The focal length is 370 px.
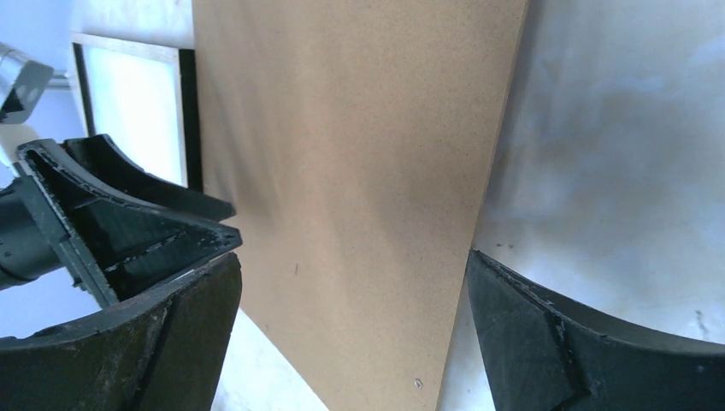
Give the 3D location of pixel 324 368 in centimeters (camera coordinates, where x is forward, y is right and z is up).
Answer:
(28.4, -3.0, -12.4)

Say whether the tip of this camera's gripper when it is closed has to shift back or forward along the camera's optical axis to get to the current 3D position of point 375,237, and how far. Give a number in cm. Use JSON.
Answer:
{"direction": "forward", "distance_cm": 6.5}

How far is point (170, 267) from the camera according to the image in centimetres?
23.3

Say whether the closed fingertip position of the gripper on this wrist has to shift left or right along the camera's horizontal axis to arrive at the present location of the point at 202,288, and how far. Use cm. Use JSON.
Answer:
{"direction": "left", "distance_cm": 4.4}

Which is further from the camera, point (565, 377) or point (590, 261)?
point (590, 261)

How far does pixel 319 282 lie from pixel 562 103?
19.0cm

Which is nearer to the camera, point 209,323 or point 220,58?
point 209,323

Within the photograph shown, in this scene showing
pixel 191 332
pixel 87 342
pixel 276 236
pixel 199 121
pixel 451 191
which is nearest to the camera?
pixel 87 342

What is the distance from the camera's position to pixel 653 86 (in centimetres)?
11.7

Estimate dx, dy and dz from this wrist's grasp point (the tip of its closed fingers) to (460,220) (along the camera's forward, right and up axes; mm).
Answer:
(23, 49, 15)

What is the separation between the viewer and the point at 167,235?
0.749ft

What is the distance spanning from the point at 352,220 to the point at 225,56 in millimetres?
183

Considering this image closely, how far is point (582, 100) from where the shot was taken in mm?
132

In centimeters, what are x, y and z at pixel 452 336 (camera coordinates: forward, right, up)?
(18.9, 4.6, -6.6)

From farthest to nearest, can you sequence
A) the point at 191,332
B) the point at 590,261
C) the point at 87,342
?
the point at 590,261
the point at 191,332
the point at 87,342

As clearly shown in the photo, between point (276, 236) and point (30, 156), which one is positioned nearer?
point (30, 156)

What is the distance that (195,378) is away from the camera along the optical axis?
0.10 meters

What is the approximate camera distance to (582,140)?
0.438 ft

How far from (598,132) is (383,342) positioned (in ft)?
0.53

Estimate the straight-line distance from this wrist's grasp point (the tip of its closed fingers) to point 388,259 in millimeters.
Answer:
64

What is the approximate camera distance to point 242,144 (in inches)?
11.98

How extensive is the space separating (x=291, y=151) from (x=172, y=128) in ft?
0.75

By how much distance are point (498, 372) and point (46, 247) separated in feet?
0.86

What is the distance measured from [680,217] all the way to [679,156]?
0.065 ft

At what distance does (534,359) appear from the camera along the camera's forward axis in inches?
3.56

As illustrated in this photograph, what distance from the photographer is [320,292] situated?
266mm

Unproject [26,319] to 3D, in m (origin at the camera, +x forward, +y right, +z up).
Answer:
(0.655, -0.603, -0.200)
